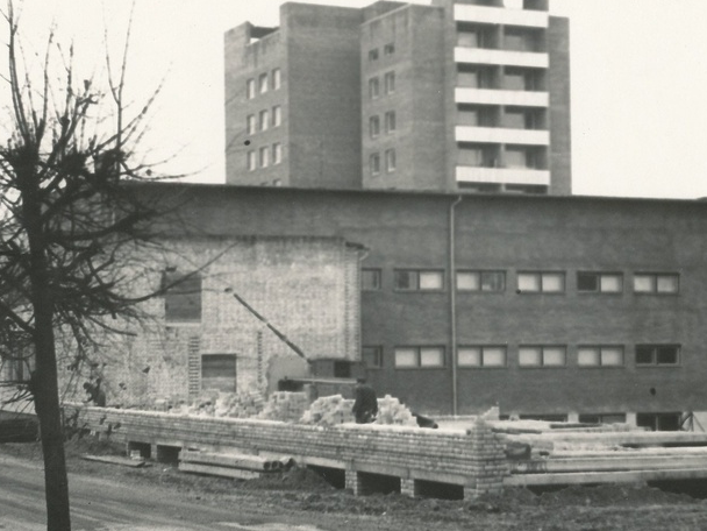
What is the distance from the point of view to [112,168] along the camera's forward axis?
416 inches

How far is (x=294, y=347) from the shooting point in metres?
43.7

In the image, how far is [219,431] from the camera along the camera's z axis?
3249cm

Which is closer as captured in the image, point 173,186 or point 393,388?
point 173,186

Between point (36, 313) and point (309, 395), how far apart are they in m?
26.2

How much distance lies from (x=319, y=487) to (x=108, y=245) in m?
17.5

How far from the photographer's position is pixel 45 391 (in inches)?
399

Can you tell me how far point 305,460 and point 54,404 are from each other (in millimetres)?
18880

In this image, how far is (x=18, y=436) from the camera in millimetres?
43771

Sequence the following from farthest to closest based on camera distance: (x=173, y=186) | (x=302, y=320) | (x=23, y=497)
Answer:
(x=302, y=320) > (x=23, y=497) > (x=173, y=186)

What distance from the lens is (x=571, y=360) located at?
162ft

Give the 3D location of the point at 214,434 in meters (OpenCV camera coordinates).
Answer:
(-3.54, 4.32, 32.69)

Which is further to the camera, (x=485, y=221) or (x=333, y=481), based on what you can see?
(x=485, y=221)

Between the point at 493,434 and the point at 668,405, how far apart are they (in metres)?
28.8

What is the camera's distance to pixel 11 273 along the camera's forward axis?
435 inches

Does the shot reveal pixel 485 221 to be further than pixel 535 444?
Yes

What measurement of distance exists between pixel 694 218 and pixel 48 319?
4444cm

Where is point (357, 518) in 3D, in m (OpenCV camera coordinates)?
(0.08, 4.53, 22.77)

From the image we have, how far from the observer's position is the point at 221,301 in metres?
43.5

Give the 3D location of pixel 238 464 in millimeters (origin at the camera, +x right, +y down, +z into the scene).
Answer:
(-2706, 4701, 30329)

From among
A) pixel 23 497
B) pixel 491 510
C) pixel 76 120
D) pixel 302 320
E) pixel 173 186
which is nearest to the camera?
pixel 76 120

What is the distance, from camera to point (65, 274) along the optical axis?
10350 millimetres

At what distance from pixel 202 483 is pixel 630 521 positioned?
39.1 feet
